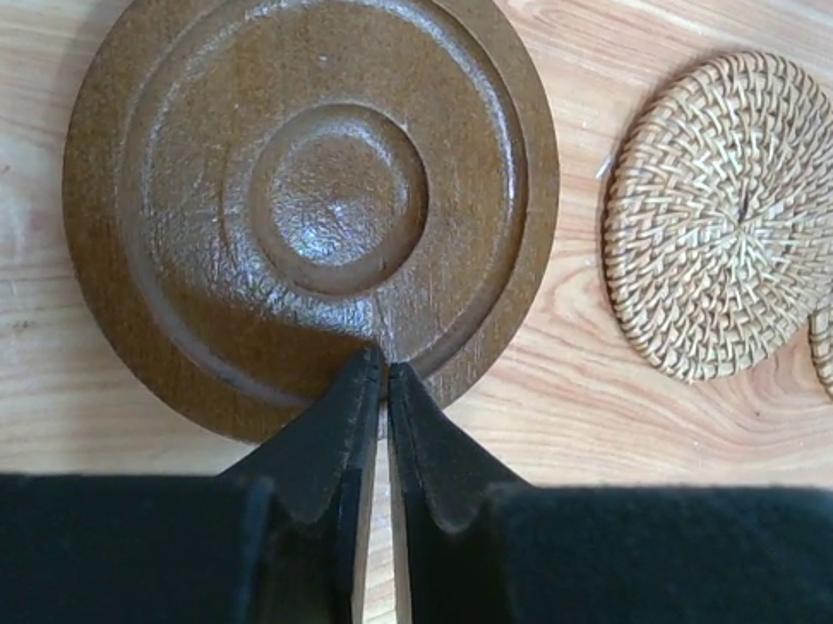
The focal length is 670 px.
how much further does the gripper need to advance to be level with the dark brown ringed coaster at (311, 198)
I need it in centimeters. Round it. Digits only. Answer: 2
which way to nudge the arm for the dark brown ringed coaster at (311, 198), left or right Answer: left
